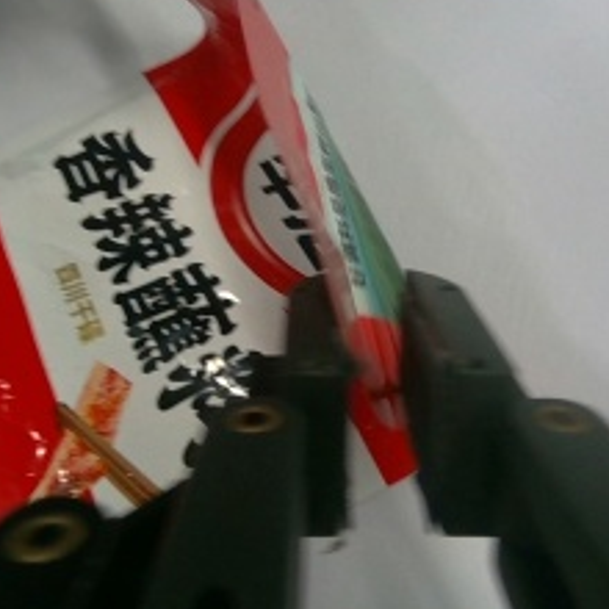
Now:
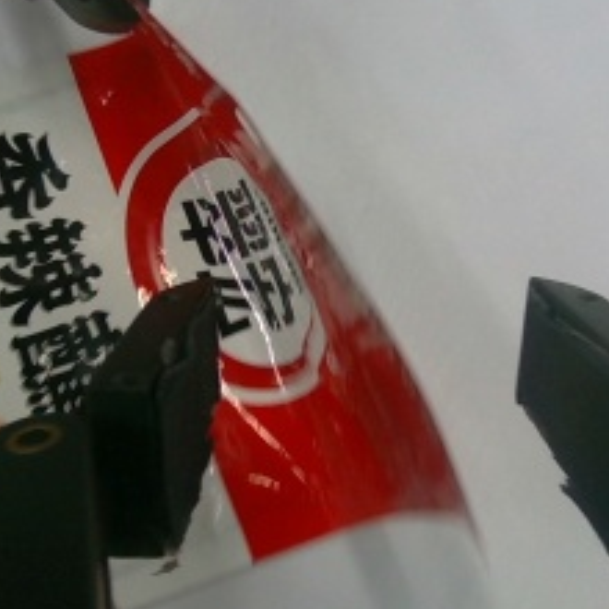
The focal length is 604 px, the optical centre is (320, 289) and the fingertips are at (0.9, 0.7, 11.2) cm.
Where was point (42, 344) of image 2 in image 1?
[143, 296]
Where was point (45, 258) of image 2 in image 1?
[139, 227]
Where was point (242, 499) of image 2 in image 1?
[367, 431]
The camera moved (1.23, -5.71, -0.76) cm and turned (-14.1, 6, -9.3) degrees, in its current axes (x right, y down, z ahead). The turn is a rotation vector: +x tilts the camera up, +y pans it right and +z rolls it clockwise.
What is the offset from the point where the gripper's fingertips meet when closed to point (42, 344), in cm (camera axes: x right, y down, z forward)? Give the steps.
In image 1: (143, 296)
Lens distortion: small
Without the rotation = (143, 296) rotated by (14.1, -6, 9.3) degrees = (78, 106)
Disparity in y = 106 - 344 = -238 px
Pixels from centre = 106 - 289 = -183 px
Depth = (focal length · move down - pixels from centre · move ahead) / disparity = (604 · (-5.71) - (-183) · (-0.76)) / (-238) = (-3448.84 - 139.08) / (-238) = -3587.92 / (-238) = 15.1 cm
Right of the camera = (x - centre x) · depth / focal length = (42 - 320) · 15.1 / 604 = -7.0 cm
Down from the camera = (y - centre y) · depth / focal length = (344 - 289) · 15.1 / 604 = 1.4 cm
From the fingertips = (right, down, depth) - fingertips = (-7.0, 1.4, 15.1) - (0.9, 0.7, 11.2) = (-7.9, 0.7, 3.9) cm
Would closing now pinch that exact spot? no
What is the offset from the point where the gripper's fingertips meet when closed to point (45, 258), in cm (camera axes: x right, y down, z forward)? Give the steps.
In image 1: (139, 227)
Lens distortion: small
Without the rotation = (139, 227) rotated by (14.1, -6, 9.3) degrees = (80, 26)
Disparity in y = 26 - 258 = -232 px
Pixels from centre = 26 - 289 = -263 px
Depth = (focal length · move down - pixels from centre · move ahead) / disparity = (604 · (-5.71) - (-263) · (-0.76)) / (-232) = (-3448.84 - 199.88) / (-232) = -3648.72 / (-232) = 15.7 cm
Right of the camera = (x - centre x) · depth / focal length = (45 - 320) · 15.7 / 604 = -7.1 cm
Down from the camera = (y - centre y) · depth / focal length = (258 - 289) · 15.7 / 604 = -0.8 cm
From the fingertips = (right, down, depth) - fingertips = (-7.1, -0.8, 15.7) - (0.9, 0.7, 11.2) = (-8.0, -1.5, 4.5) cm
Would closing now pinch that exact spot? no
